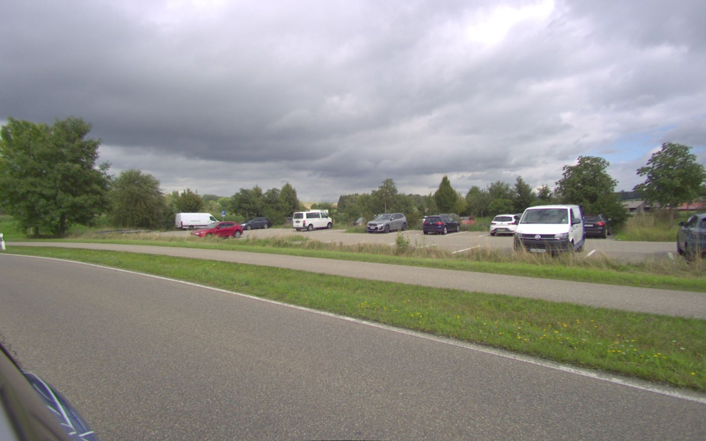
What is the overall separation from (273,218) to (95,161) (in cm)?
1958

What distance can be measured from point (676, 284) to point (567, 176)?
70.7 ft

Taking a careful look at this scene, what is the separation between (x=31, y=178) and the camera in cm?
3266

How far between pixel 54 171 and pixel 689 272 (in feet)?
135

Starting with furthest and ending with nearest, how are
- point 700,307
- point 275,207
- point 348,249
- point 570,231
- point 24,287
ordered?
1. point 275,207
2. point 348,249
3. point 570,231
4. point 24,287
5. point 700,307

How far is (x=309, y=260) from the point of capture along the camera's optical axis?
48.2ft

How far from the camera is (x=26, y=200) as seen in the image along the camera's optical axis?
3219cm

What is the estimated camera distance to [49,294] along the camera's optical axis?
773 cm

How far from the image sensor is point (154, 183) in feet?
164

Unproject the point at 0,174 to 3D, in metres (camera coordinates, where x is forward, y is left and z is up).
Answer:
(33.79, 31.99, 3.98)

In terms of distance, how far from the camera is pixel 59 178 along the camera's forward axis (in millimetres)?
31823

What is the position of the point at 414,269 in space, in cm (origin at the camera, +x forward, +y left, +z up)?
(1166, -214, -155)

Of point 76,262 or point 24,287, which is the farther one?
point 76,262

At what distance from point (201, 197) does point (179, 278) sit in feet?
188

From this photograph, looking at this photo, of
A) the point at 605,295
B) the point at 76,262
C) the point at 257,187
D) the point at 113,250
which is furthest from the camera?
the point at 257,187

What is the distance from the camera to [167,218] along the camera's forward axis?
192ft

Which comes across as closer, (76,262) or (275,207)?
(76,262)

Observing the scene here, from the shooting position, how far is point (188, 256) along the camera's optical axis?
17.4m

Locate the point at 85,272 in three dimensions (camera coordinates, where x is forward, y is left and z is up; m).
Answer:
(11.17, 7.98, -1.59)

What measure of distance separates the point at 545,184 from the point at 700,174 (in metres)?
32.1

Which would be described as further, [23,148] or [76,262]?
[23,148]

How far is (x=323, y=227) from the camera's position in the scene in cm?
3915

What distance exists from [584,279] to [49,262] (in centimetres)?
1862
